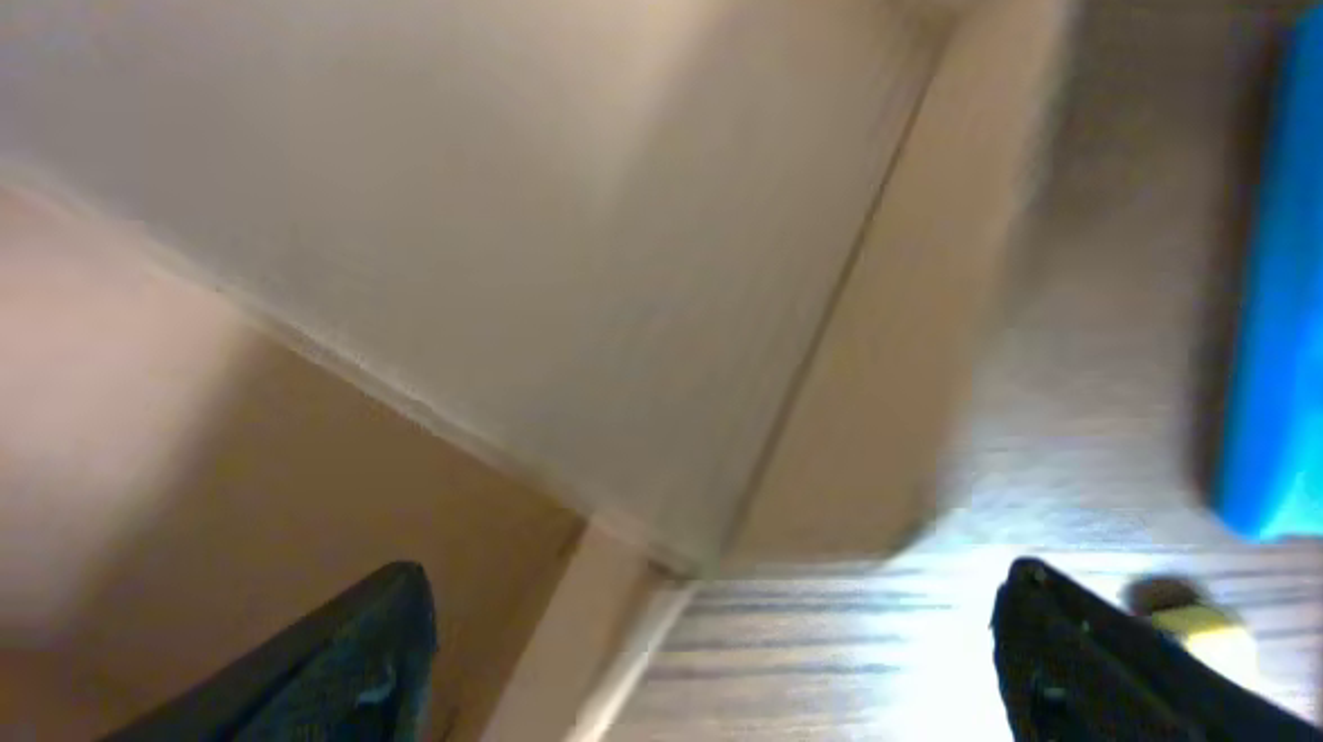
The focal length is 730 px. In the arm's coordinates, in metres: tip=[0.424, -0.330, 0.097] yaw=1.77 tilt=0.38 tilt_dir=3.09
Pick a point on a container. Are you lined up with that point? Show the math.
Container: pixel (516, 225)
Going straight down, the gripper lands at: (683, 433)
Offset right in the picture: about -0.042 m
Offset up in the picture: about 0.053 m
Picture right, in the arm's axes = (cos(yaw), sin(yaw)) = (cos(1.77), sin(1.77)) = (-0.198, 0.980)
Picture up, in the arm's axes = (-sin(yaw), cos(yaw)) = (-0.980, -0.198)
Move = offset right * picture right + offset up * picture up = -0.042 * (-0.198, 0.980) + 0.053 * (-0.980, -0.198) = (-0.044, -0.052) m
New position = tip + move = (0.424, -0.330) + (-0.044, -0.052) = (0.380, -0.382) m
Distance to move = sqrt((-0.044)^2 + (-0.052)^2) = 0.068 m
Lined up (within 0.02 m)? 0.068 >= 0.02, so no
